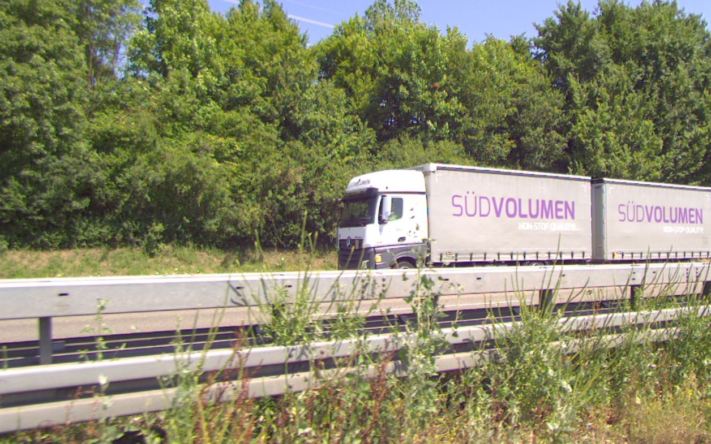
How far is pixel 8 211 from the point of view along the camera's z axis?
22828 millimetres

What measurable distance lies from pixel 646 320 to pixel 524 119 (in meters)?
34.1

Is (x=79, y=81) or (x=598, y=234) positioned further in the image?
(x=79, y=81)

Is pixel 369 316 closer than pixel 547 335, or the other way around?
pixel 547 335

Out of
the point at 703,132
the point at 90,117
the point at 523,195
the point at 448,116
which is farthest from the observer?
the point at 703,132

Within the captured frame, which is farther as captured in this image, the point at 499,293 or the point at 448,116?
the point at 448,116

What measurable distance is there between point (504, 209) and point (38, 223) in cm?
1873

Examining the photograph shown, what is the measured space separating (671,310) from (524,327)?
91.1 inches

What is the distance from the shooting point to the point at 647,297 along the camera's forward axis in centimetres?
538

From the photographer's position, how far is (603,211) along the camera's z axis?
2228 centimetres

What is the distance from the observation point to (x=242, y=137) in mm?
29964

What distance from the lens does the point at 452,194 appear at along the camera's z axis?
741 inches

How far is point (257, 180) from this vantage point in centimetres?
2732

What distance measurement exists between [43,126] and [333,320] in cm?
2209

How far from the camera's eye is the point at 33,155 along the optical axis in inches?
874

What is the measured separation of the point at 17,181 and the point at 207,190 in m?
7.11

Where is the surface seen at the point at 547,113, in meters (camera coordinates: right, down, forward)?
(12.82, -6.95, 36.46)

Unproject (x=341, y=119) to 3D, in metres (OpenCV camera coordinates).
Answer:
(-0.76, -5.69, 32.47)

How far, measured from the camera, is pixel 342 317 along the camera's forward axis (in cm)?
381

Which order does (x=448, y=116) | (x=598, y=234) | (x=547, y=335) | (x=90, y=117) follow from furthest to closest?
(x=448, y=116) → (x=90, y=117) → (x=598, y=234) → (x=547, y=335)

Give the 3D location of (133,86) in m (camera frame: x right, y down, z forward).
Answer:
(-10.03, -5.93, 26.16)

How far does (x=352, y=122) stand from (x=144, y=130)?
40.4ft

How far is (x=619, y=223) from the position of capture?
75.4 feet
